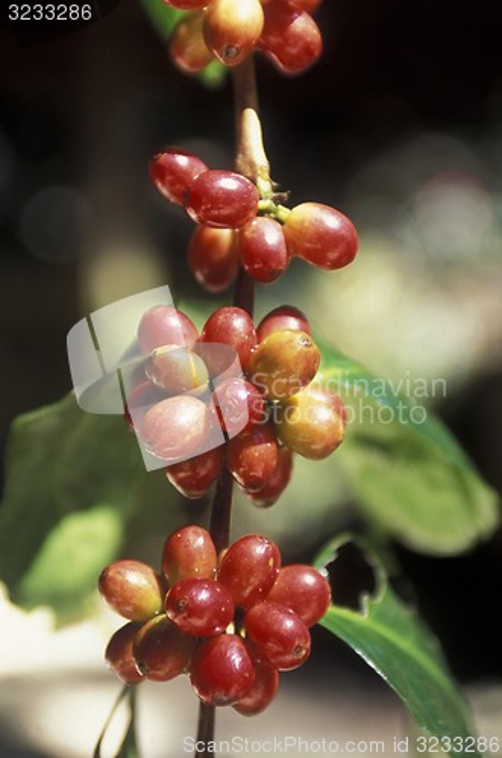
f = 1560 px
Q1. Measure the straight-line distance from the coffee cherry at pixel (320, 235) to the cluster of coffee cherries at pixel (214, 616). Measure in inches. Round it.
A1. 3

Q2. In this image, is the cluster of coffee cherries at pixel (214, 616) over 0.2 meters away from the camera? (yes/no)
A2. Yes

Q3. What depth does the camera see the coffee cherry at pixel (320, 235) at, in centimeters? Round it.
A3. 32

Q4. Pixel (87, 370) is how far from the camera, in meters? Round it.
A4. 0.38

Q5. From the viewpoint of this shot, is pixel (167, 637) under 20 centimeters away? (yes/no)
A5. No

